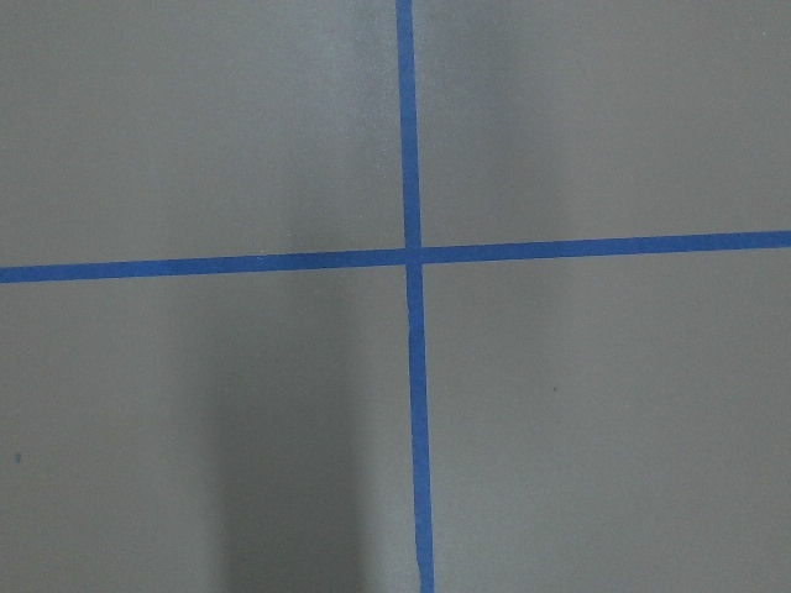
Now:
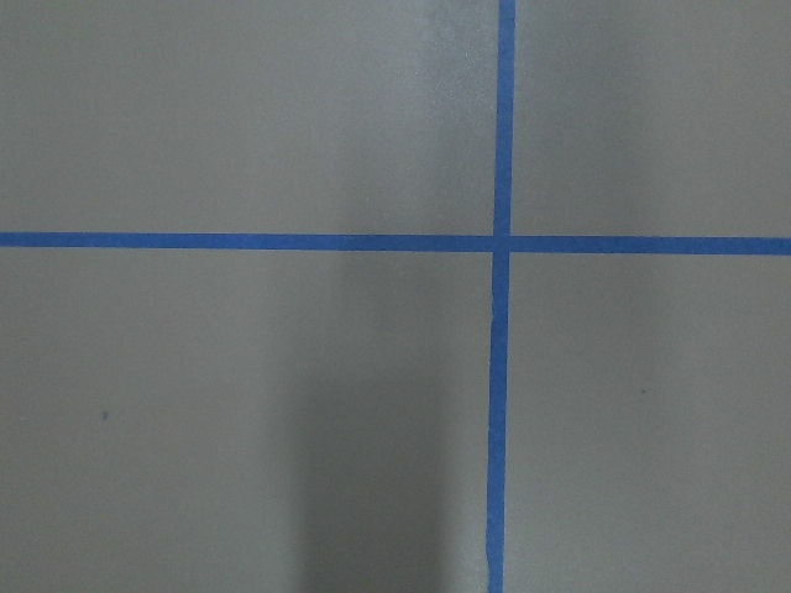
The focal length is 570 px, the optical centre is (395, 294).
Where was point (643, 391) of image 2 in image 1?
[554, 389]
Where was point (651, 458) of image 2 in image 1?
[566, 453]
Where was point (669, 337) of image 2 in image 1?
[575, 337]
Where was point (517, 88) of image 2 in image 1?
[419, 102]
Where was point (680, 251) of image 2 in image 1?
[581, 254]
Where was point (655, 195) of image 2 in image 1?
[555, 202]
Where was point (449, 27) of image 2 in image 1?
[349, 42]
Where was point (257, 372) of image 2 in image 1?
[177, 400]
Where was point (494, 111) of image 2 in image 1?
[399, 126]
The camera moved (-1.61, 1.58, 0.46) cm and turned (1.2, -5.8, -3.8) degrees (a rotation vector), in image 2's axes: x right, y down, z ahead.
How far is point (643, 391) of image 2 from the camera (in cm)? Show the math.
Same point in image 1: (554, 389)
Lens distortion: small
With the camera's turn undone = (554, 389) rotated by (-1.2, 5.8, 3.8) degrees = (612, 417)
Disparity in x = 612 - 643 = -31 px
Pixels from centre = 612 - 395 = 217 px
Depth = (focal length · move right - pixels from centre · move ahead) / disparity = (570 · (-1.61) - 217 · 0.46) / (-31) = (-917.7 - 99.82) / (-31) = -1017.52 / (-31) = 32.8 cm
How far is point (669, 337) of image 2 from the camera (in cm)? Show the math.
Same point in image 1: (575, 337)
Lens distortion: small
With the camera's turn undone = (575, 337) rotated by (-1.2, 5.8, 3.8) degrees = (637, 365)
Disparity in x = 637 - 669 = -32 px
Pixels from centre = 637 - 395 = 242 px
Depth = (focal length · move right - pixels from centre · move ahead) / disparity = (570 · (-1.61) - 242 · 0.46) / (-32) = (-917.7 - 111.32) / (-32) = -1029.02 / (-32) = 32.2 cm
